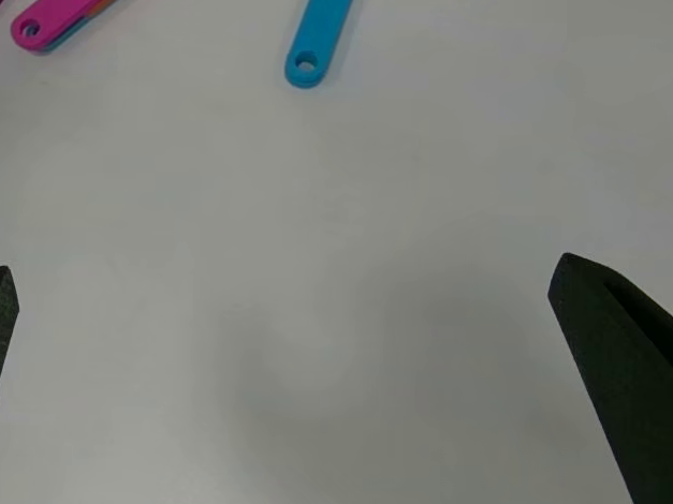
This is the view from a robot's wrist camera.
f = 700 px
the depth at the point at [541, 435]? 26.8 cm
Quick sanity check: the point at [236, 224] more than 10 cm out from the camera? yes
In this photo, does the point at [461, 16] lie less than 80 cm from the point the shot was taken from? yes
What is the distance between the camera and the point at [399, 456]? 26.1 cm
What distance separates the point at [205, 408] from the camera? 26.3 cm
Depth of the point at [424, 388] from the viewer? 27.2 cm
